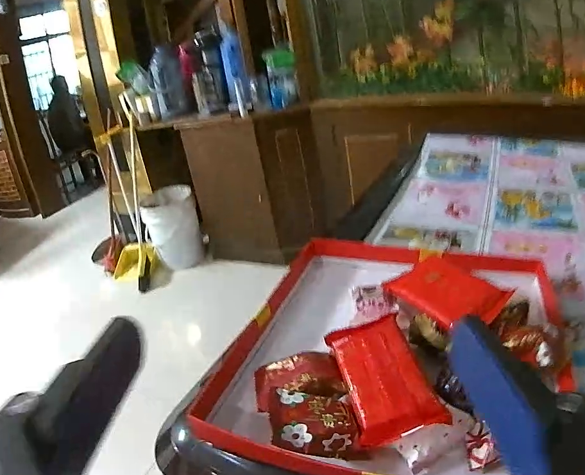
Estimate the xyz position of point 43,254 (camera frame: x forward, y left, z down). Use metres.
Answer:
(2.472, 1.812, 0.158)

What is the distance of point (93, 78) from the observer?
1941 mm

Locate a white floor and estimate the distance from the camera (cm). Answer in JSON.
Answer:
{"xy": [203, 311], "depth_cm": 169.6}

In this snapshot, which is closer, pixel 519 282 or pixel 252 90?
pixel 519 282

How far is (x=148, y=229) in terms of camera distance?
6.500ft

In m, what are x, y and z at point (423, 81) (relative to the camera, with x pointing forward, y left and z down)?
(1.409, -0.516, -0.609)

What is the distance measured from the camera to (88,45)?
1.841 metres

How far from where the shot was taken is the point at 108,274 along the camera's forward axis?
6.902ft

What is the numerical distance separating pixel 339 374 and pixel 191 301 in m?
1.591

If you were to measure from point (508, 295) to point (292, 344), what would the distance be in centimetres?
18.4

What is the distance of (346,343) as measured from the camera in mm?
284

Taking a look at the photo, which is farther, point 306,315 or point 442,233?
point 442,233

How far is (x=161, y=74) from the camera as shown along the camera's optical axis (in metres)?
1.714

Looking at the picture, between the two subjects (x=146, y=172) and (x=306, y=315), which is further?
(x=146, y=172)

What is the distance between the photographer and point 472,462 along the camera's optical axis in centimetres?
20.5

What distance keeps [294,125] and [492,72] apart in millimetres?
855

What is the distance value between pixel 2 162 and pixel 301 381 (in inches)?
160.19

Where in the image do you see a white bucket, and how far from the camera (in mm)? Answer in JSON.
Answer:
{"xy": [172, 227], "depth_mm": 1932}

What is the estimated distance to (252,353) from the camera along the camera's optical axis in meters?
0.325
